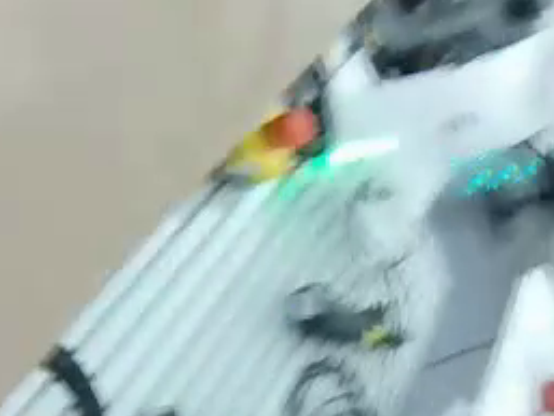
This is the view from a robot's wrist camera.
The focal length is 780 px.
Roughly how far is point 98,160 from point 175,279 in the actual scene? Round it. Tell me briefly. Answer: ~25 centimetres
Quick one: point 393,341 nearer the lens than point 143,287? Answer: no
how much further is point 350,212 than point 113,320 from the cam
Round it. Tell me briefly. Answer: 35 centimetres, approximately.
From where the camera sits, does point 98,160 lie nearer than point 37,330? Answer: no
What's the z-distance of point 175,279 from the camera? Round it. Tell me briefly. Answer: It's 77 centimetres away.
